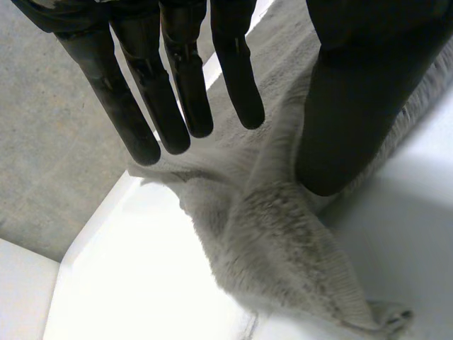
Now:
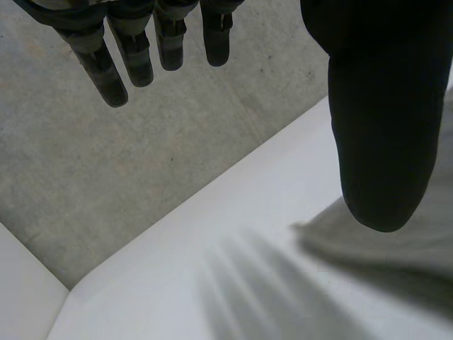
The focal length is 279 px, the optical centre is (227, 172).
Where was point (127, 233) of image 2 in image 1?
[98, 192]
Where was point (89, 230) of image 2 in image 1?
[57, 201]
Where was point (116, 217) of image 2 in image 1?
[80, 180]
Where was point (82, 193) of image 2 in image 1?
[33, 166]
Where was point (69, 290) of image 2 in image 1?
[59, 261]
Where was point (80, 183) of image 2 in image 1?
[27, 156]
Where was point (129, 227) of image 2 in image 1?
[97, 186]
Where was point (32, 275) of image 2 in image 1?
[14, 257]
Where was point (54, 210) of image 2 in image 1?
[11, 191]
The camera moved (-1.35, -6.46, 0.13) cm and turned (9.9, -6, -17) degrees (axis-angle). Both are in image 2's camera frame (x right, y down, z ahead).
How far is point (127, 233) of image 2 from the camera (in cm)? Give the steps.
Match in image 1: (98, 192)
Lens distortion: small
With the camera's turn undone = (98, 192) rotated by (-9.9, 6, 17) degrees = (123, 205)
Shift in y = 205 - 233 = -28 px
Pixels from centre = 205 - 172 = 33 px
Depth = (focal length * move down - pixels from centre * move ahead) / shift = (279 * (-6.46) - 33 * 0.13) / (-28) = (-1802.34 - 4.29) / (-28) = -1806.63 / (-28) = 64.5 cm
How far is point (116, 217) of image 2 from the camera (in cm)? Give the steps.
Match in image 1: (80, 180)
Lens distortion: small
With the camera's turn undone = (80, 180) rotated by (-9.9, 6, 17) degrees = (111, 189)
Shift in y = 189 - 217 = -28 px
Pixels from centre = 189 - 172 = 17 px
Depth = (focal length * move down - pixels from centre * move ahead) / shift = (279 * (-6.46) - 17 * 0.13) / (-28) = (-1802.34 - 2.21) / (-28) = -1804.55 / (-28) = 64.4 cm
